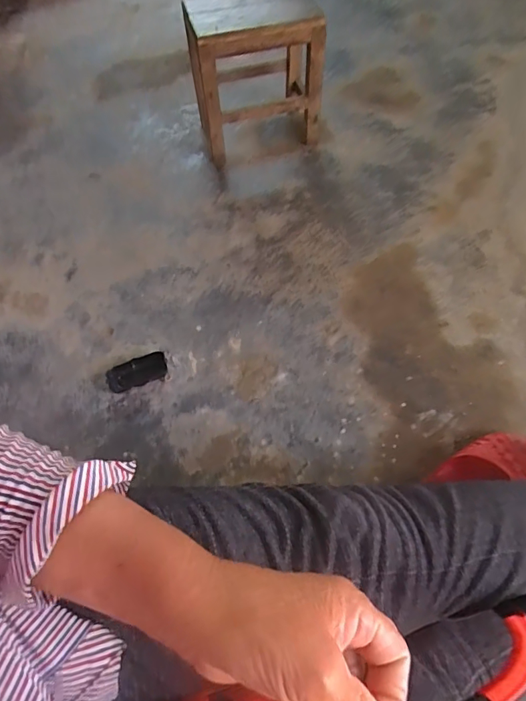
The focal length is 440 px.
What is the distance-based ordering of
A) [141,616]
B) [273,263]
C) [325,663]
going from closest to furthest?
[325,663] → [141,616] → [273,263]

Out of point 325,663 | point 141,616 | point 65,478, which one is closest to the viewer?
point 325,663

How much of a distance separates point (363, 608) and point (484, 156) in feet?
3.753

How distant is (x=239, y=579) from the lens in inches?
9.29

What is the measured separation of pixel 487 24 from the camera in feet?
4.392

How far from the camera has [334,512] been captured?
374mm

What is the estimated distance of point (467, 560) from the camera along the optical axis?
0.404m

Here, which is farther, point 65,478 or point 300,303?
point 300,303

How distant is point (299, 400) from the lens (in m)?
0.783

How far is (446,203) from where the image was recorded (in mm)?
1006

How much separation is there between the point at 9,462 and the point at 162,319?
65.1cm

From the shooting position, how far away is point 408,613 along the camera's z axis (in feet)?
1.204

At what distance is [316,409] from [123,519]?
55.1cm

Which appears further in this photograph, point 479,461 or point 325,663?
point 479,461

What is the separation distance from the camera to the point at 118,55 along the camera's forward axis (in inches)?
62.08

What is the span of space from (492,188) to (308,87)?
0.482m

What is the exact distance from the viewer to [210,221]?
98.5 cm

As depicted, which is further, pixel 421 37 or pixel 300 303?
pixel 421 37

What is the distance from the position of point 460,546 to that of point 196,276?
694 millimetres

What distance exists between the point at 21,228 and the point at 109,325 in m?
0.499

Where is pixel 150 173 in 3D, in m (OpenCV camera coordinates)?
(-0.291, -0.456, 1.124)

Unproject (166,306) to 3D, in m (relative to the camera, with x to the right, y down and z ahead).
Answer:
(-0.201, -0.093, 0.919)

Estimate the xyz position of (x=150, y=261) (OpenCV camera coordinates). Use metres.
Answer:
(-0.242, -0.192, 0.946)
